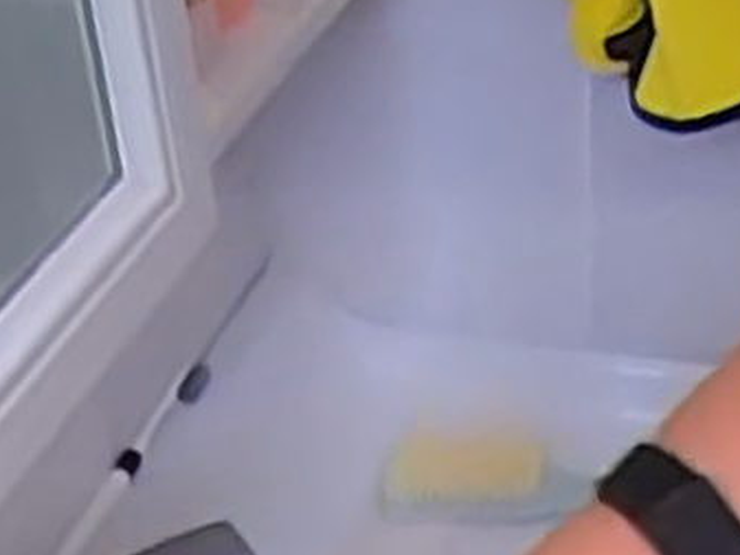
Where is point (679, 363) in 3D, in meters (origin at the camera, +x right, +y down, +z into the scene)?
(0.195, 0.054, 1.057)

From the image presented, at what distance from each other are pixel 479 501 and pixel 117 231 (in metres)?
0.49

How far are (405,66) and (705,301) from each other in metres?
0.24

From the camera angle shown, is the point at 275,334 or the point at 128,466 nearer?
the point at 128,466

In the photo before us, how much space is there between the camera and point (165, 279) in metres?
0.62

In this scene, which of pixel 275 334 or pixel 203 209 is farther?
pixel 275 334

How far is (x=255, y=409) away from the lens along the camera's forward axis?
3.478 feet

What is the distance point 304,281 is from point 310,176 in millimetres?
93

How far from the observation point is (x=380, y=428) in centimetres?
111.7

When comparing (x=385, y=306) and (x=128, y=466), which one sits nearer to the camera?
(x=128, y=466)

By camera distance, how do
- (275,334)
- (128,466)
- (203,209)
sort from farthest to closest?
(275,334), (128,466), (203,209)

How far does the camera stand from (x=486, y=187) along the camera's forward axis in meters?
1.07

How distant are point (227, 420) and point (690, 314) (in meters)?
0.29

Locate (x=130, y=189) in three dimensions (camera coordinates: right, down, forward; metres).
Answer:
(-0.082, -0.030, 0.591)

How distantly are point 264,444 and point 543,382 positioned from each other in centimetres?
17.8

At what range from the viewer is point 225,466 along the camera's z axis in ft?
3.42

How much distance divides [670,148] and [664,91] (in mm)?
83

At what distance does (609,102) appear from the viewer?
94.3 centimetres

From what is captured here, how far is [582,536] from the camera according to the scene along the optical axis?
0.45 m

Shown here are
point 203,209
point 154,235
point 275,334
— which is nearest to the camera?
point 154,235

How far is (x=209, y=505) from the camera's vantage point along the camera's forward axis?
3.382 ft

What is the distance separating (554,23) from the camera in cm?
98.6

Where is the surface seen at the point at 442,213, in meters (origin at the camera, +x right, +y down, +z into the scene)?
(0.046, -0.040, 1.065)
